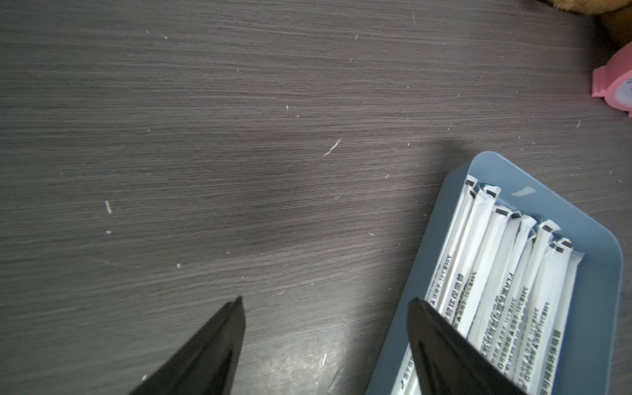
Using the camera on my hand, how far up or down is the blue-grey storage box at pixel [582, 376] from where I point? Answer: Down 0.141 m
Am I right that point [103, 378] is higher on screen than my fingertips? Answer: No
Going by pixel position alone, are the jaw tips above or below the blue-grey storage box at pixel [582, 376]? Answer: Above
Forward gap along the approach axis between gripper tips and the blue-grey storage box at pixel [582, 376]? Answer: Approximately 0.044 m
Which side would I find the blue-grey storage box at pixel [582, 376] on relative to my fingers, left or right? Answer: Right
